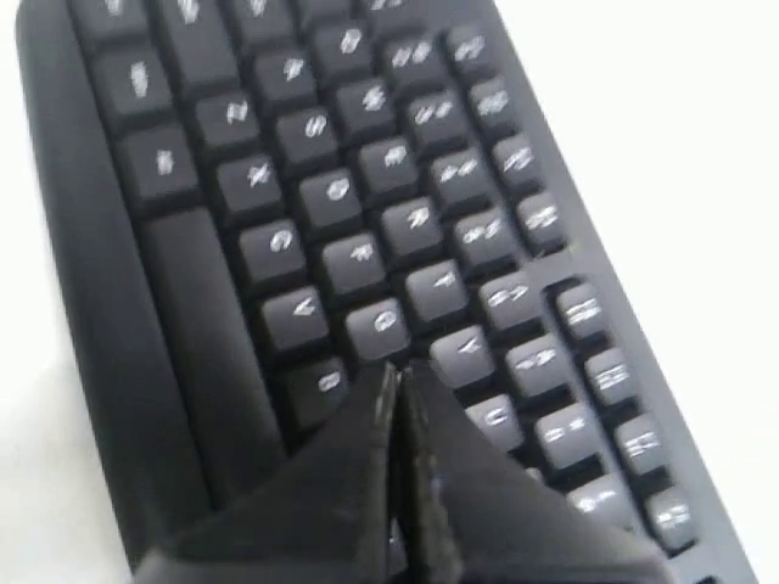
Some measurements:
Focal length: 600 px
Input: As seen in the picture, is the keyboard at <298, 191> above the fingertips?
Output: Yes.
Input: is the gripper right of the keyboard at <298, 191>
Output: Yes.
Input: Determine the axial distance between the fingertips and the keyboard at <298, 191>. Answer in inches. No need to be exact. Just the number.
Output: 2
